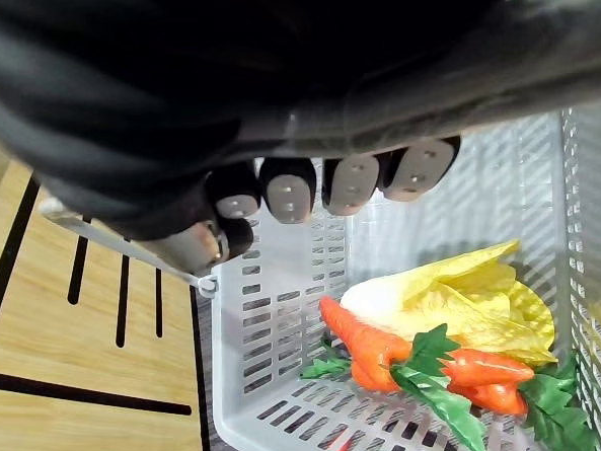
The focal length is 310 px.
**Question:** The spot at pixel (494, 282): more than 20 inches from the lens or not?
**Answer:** No.

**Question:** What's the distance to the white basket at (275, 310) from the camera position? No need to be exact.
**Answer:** 12 inches.

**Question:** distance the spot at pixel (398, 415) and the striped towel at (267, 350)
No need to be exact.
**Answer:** Striped towel not visible.

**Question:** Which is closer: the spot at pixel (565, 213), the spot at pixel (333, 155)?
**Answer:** The spot at pixel (333, 155).

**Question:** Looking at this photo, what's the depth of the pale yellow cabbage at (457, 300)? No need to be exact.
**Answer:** 10 inches.

